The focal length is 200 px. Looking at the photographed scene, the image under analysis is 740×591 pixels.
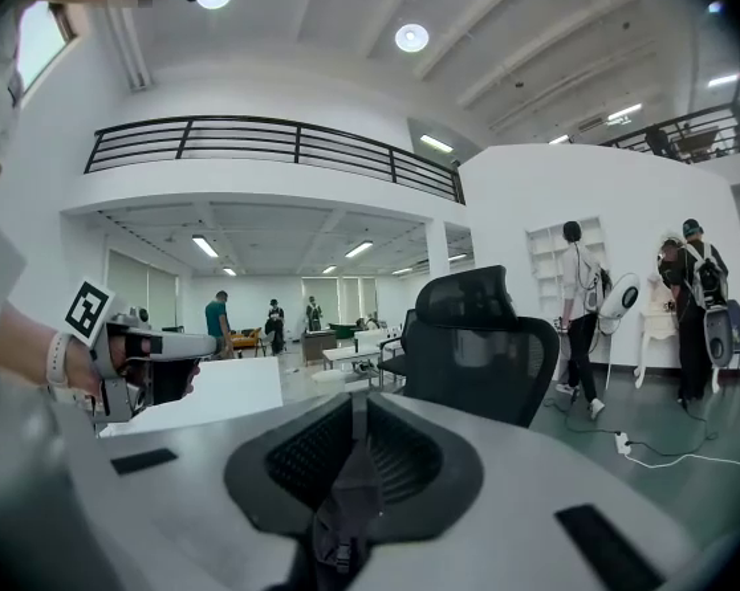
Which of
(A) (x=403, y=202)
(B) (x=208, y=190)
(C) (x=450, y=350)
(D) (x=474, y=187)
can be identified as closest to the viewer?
(C) (x=450, y=350)

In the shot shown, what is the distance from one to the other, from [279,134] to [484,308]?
3.076 m

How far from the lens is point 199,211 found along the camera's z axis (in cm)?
199.0

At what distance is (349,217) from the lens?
322.2 cm

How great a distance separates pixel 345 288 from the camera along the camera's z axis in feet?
20.254

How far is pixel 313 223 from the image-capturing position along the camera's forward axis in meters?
3.241

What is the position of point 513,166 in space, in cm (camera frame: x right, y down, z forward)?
(227.6, -200.6, 243.4)

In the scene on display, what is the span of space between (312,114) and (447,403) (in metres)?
3.825

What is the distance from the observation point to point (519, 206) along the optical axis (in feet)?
8.097

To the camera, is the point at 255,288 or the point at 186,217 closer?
the point at 186,217

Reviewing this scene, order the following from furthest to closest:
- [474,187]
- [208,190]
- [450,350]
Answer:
[474,187] > [208,190] > [450,350]

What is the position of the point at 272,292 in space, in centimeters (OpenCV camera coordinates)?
(-310.5, -9.9, 595.1)

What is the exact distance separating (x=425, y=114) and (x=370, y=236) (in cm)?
291.0

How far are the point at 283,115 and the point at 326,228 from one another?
194.5 cm

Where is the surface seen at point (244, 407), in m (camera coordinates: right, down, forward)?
(-0.426, 0.389, 0.563)

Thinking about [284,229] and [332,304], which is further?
[332,304]

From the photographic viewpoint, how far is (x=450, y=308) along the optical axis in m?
0.600

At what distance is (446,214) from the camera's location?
3078 mm

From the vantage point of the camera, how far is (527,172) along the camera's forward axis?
227.1 centimetres

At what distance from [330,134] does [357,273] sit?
13.585ft

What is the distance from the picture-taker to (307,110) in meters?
2.357

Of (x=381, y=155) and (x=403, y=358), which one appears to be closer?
(x=403, y=358)

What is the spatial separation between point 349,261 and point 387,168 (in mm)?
3014
